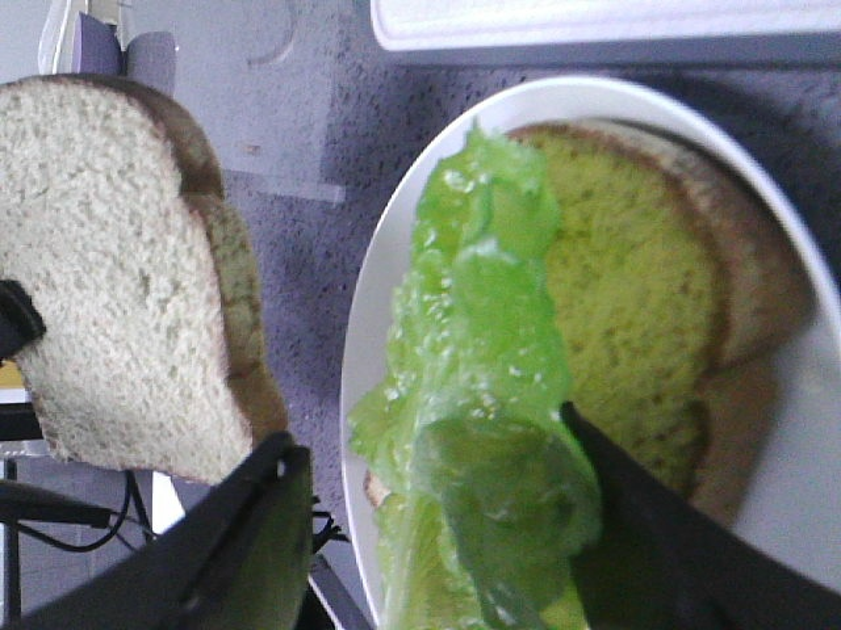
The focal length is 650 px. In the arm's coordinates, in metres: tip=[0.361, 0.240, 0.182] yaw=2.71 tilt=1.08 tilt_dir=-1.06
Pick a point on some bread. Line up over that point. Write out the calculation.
Bread: at (124, 243)
Going straight down, the gripper lands at: (433, 477)
Error right in the image ≈ -0.116 m
Error up in the image ≈ 0.067 m
Image right, in the arm's axes = (cos(yaw), sin(yaw)) = (cos(2.71), sin(2.71)) = (-0.908, 0.418)
Image up, in the arm's axes = (-sin(yaw), cos(yaw)) = (-0.418, -0.908)
Move = error right * image right + error up * image up = -0.116 * (-0.908, 0.418) + 0.067 * (-0.418, -0.908) = (0.077, -0.109) m
New position = tip + move = (0.361, 0.240) + (0.077, -0.109) = (0.438, 0.131) m
Distance to move = sqrt(0.077^2 + (-0.109)^2) = 0.133 m
Lined up to begin with (within 0.02 m)? 0.133 >= 0.02, so no
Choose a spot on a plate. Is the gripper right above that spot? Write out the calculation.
Plate: at (790, 517)
Going straight down, the gripper lands at: (433, 477)
Error right in the image ≈ 0.027 m
Error up in the image ≈ -0.009 m
Image right, in the arm's axes = (cos(yaw), sin(yaw)) = (cos(2.71), sin(2.71)) = (-0.908, 0.418)
Image up, in the arm's axes = (-sin(yaw), cos(yaw)) = (-0.418, -0.908)
Move = error right * image right + error up * image up = 0.027 * (-0.908, 0.418) + (-0.009) * (-0.418, -0.908) = (-0.021, 0.019) m
New position = tip + move = (0.361, 0.240) + (-0.021, 0.019) = (0.340, 0.259) m
Distance to move = sqrt((-0.021)^2 + 0.019^2) = 0.028 m
Lined up (within 0.02 m)? 0.028 >= 0.02, so no
